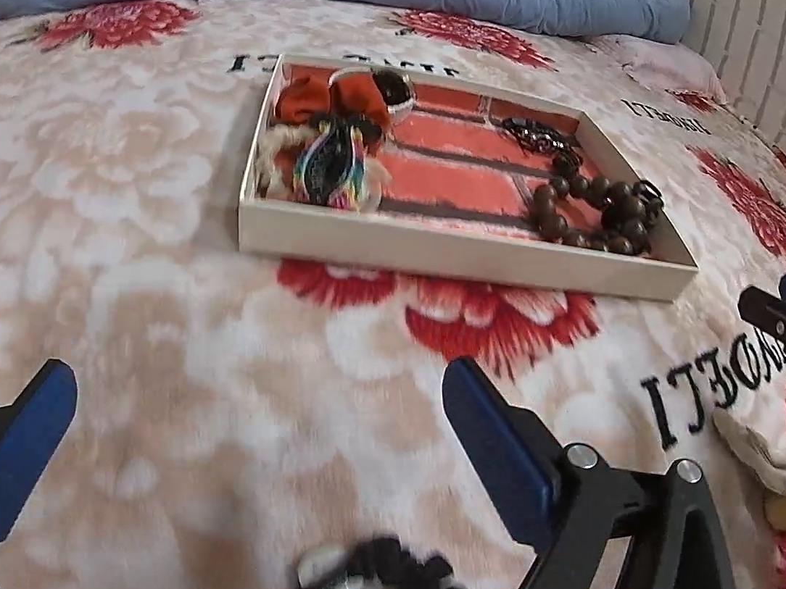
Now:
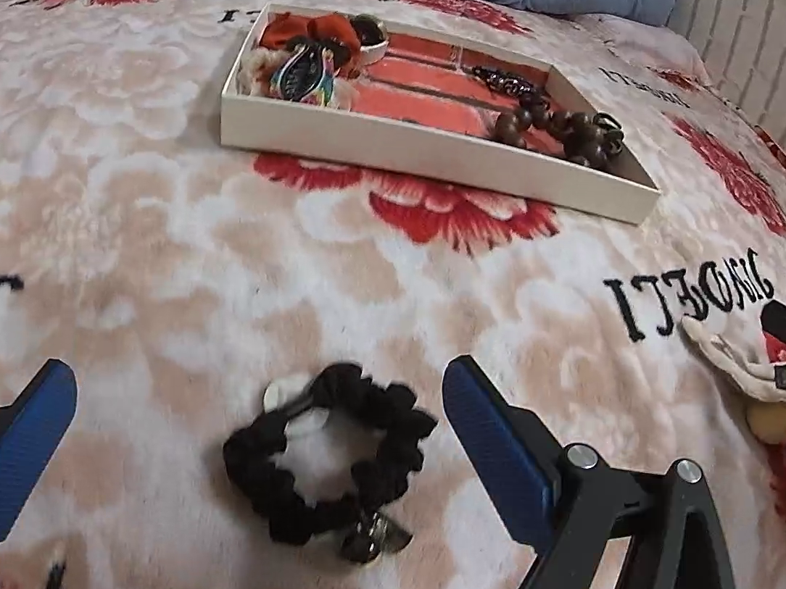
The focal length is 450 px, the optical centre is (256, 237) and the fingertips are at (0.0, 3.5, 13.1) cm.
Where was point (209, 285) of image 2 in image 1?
[236, 439]
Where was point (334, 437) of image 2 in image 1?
out of view
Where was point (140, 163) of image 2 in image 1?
[149, 276]
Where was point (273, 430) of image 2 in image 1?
out of view
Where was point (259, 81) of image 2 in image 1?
[280, 166]
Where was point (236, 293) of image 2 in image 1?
[265, 448]
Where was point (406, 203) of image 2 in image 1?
[444, 318]
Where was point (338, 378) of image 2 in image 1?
[375, 553]
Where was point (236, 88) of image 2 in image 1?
[253, 180]
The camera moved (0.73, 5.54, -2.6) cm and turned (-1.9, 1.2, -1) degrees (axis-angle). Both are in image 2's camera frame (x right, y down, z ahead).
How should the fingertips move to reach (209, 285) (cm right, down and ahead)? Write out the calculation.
In image 1: (236, 439)
Lens distortion: too large to triangulate
Depth ≈ 19.5 cm
Right of the camera = (x - centre x) · depth / focal length = (209 - 256) · 19.5 / 450 = -2.0 cm
Down from the camera = (y - centre y) · depth / focal length = (285 - 237) · 19.5 / 450 = 2.1 cm
From the fingertips = (right, down, depth) - fingertips = (-2.0, 2.1, 19.5) - (0.0, 3.5, 13.1) = (-2.0, -1.4, 6.4) cm
Between the fingers? no
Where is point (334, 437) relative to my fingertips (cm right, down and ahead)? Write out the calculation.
In image 1: out of view, so can't triangulate
Depth ≈ 14.6 cm
Right of the camera ≈ 2.8 cm
Down from the camera ≈ 7.1 cm
From the fingertips = (right, down, depth) - fingertips = (2.8, 7.1, 14.6) - (0.0, 3.5, 13.1) = (2.8, 3.6, 1.5) cm
Between the fingers? no
